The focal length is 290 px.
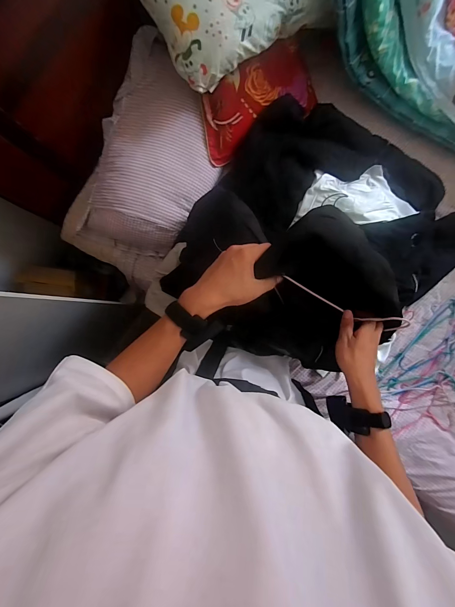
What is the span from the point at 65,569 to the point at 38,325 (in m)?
0.91

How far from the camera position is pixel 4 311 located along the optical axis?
30.43 inches

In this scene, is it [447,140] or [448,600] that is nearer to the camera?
[448,600]

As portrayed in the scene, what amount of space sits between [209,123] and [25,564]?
107.9cm

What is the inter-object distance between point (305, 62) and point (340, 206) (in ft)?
1.86

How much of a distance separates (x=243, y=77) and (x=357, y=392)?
990mm

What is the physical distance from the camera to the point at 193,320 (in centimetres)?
39.7

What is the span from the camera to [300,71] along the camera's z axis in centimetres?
104.0

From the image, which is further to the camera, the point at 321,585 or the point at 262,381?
the point at 262,381

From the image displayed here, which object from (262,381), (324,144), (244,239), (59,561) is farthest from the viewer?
(324,144)

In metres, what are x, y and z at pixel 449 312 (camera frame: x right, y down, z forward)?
(0.796, 0.031, 1.035)

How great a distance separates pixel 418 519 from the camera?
259 millimetres

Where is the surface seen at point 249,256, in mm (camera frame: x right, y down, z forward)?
(32, -68, 421)

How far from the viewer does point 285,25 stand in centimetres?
88.5

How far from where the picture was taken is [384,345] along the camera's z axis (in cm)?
104.4

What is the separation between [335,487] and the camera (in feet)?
0.97

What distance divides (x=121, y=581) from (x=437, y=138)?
135.8 centimetres

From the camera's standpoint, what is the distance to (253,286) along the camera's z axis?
1.403ft

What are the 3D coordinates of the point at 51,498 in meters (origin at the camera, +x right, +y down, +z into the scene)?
(-0.119, 0.132, 0.195)

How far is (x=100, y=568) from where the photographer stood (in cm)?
15.6

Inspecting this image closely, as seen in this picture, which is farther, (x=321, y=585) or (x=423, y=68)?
(x=423, y=68)

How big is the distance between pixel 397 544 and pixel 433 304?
40.11 inches

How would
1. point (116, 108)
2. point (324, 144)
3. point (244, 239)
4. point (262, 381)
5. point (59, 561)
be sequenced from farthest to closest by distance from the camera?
point (116, 108), point (324, 144), point (244, 239), point (262, 381), point (59, 561)
